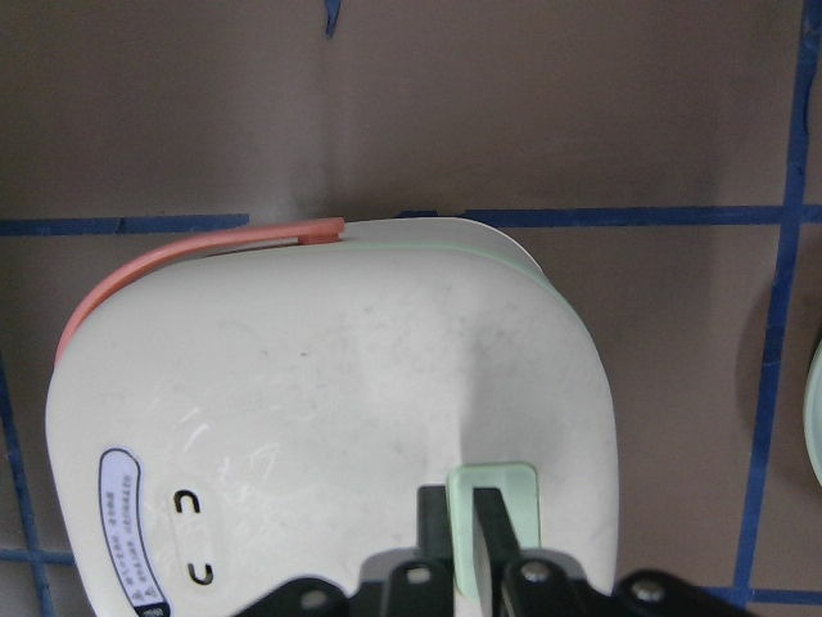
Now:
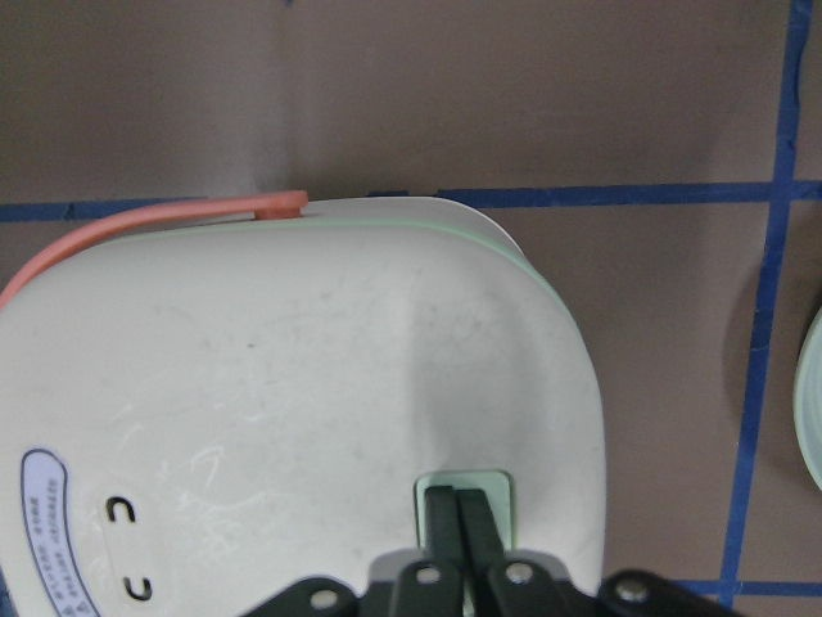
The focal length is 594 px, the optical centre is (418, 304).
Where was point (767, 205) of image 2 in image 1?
[778, 227]
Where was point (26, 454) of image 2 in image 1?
[104, 453]
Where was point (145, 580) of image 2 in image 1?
[207, 565]
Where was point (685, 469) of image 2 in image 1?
[698, 478]
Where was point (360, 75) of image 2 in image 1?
[393, 103]
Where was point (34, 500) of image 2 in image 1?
[109, 494]
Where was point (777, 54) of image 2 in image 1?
[788, 85]
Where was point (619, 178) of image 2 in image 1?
[637, 200]
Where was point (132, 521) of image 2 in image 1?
[197, 512]
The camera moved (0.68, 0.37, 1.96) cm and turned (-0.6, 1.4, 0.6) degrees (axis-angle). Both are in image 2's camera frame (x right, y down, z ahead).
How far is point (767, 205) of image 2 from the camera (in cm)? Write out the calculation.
Match in image 1: (778, 227)
Lens distortion: small
Without the rotation = (778, 227) rotated by (0.6, -1.4, -0.6) degrees = (758, 218)
Shift in y = 218 − 205 = 13 px
Pixels from centre = 218 − 304 = -86 px
Depth = (focal length × move down − pixels from centre × move ahead) / shift = (594 × 0.37 − (-86) × 1.96) / 13 = (219.78 − (-168.56)) / 13 = 388.34 / 13 = 29.9 cm
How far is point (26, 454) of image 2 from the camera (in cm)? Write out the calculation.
Match in image 1: (104, 453)
Lens distortion: small
Without the rotation = (104, 453) rotated by (0.6, -1.4, -0.6) degrees = (88, 452)
Shift in x = 88 − 26 = 62 px
Pixels from centre = 88 − 418 = -330 px
Depth = (focal length × move right − pixels from centre × move ahead) / shift = (594 × 0.68 − (-330) × 1.96) / 62 = (403.92 − (-646.8)) / 62 = 1050.72 / 62 = 16.9 cm
